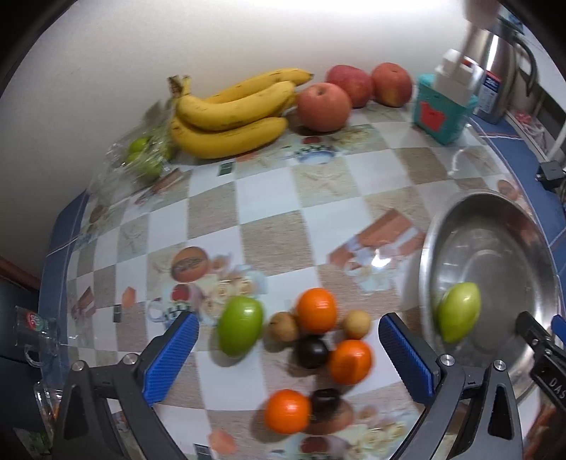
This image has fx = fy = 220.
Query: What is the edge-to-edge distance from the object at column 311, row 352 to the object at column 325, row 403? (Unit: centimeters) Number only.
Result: 1.9
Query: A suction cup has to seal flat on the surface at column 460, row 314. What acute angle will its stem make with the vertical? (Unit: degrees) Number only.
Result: 21
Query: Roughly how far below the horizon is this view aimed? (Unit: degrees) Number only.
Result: 62
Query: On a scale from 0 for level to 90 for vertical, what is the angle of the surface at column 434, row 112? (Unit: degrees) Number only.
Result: 87
